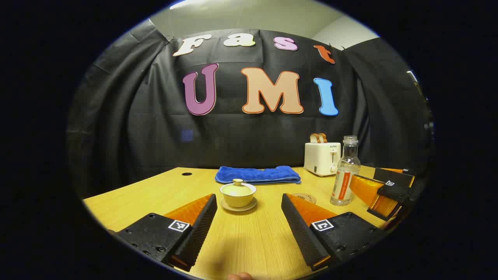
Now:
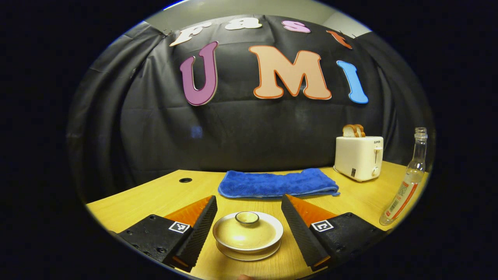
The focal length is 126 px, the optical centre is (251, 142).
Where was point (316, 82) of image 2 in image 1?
[291, 100]
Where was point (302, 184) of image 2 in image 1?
[273, 174]
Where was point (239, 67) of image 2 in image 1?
[233, 84]
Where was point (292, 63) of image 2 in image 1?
[274, 83]
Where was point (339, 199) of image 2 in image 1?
[301, 186]
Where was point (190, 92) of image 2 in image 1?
[192, 104]
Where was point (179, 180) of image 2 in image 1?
[181, 174]
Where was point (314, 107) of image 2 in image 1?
[289, 119]
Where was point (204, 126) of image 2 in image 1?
[202, 131]
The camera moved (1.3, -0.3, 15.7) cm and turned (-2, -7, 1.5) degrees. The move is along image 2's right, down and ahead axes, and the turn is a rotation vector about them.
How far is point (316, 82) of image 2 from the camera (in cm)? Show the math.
In image 1: (291, 100)
Lens distortion: too large to triangulate
Estimated depth ≈ 40.7 cm
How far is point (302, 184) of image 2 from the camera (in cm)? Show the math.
In image 1: (273, 174)
Lens distortion: too large to triangulate
Estimated depth ≈ 27.5 cm
